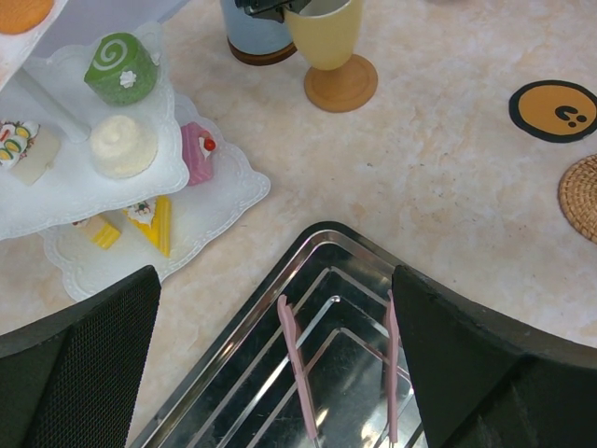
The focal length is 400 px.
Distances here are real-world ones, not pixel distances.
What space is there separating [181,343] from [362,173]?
26.8 cm

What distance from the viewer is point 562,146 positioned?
44.0cm

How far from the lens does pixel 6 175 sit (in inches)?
13.46

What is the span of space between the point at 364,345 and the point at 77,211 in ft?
0.93

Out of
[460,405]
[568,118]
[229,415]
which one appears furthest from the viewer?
[568,118]

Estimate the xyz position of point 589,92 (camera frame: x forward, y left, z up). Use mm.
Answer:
(459, -319, 145)

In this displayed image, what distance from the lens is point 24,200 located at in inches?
13.32

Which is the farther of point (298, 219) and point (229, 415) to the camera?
point (298, 219)

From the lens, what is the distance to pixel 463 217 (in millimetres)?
423

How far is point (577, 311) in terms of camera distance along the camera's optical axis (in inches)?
14.80

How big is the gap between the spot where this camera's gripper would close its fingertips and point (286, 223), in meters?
0.30

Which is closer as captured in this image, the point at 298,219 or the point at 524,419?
the point at 524,419

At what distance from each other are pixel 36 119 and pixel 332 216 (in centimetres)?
30.3

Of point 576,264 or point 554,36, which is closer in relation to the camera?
point 576,264

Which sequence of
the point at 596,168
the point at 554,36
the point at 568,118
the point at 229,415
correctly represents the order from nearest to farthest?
the point at 229,415 → the point at 596,168 → the point at 568,118 → the point at 554,36

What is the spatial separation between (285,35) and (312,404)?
17.21 inches

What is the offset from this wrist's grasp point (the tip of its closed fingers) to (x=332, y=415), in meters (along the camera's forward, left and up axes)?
(0.217, -0.039, -0.154)

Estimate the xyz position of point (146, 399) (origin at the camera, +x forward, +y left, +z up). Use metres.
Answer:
(0.390, 0.151, -0.174)

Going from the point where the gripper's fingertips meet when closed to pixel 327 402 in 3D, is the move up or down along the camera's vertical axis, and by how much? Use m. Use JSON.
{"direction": "down", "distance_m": 0.144}

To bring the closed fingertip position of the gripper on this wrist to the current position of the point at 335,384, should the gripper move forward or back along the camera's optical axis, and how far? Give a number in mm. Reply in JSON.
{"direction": "forward", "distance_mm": 227}

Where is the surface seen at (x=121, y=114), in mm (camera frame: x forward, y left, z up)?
(363, 164, 101)

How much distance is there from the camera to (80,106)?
0.36 metres

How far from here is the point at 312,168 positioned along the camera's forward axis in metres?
0.47

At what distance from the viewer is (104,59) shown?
348 millimetres

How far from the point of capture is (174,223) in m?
0.46

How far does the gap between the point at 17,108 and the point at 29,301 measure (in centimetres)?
22.7

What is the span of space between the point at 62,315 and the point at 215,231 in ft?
1.15
